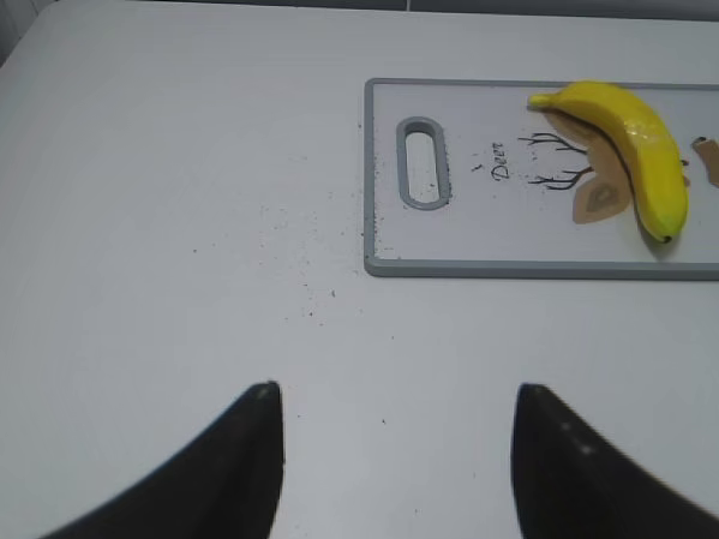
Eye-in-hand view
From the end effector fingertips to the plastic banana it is 15.9 in.
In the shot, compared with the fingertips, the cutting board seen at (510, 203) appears higher.
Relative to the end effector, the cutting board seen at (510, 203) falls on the right.
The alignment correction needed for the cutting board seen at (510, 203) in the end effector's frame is 3.5 in right and 1.5 in down.
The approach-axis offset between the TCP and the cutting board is 13.5 in.
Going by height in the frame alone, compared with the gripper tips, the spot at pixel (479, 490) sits lower.
